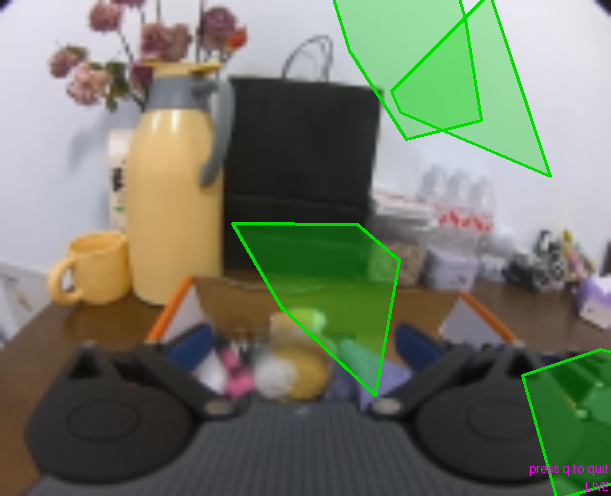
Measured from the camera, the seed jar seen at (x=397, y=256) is 18.3in away.
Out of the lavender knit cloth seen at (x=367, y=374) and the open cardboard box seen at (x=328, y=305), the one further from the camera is the open cardboard box.
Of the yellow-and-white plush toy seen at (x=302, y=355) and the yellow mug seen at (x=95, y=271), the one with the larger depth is the yellow mug.
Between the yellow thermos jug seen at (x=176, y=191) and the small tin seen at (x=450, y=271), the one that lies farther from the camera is the small tin.
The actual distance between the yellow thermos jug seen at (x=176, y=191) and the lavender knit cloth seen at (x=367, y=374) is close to 11.0in.
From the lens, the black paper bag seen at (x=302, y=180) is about 17.4in away.
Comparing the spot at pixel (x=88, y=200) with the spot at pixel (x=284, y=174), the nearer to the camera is the spot at pixel (x=284, y=174).
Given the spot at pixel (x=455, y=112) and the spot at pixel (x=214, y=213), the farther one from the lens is the spot at pixel (x=455, y=112).
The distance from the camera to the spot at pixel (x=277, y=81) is 15.5in.
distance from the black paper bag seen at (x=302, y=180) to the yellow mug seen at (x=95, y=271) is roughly 13.2in
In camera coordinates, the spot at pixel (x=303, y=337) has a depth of 9.2in.
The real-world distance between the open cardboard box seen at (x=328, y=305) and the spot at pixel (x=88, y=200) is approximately 24.8in.
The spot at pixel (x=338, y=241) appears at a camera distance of 18.5in.
